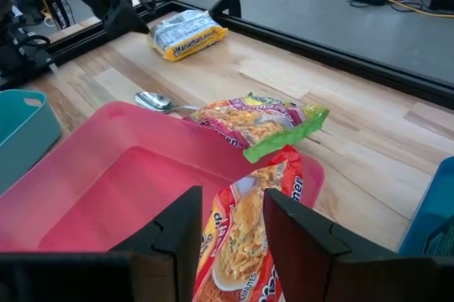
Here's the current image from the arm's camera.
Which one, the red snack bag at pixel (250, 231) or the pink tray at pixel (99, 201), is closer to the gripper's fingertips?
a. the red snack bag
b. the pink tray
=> a. the red snack bag
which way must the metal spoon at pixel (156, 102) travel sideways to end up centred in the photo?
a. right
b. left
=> a. right
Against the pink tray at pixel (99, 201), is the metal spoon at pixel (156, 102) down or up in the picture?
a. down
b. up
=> b. up
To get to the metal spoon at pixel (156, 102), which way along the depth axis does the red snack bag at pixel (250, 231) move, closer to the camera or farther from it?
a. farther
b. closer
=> a. farther
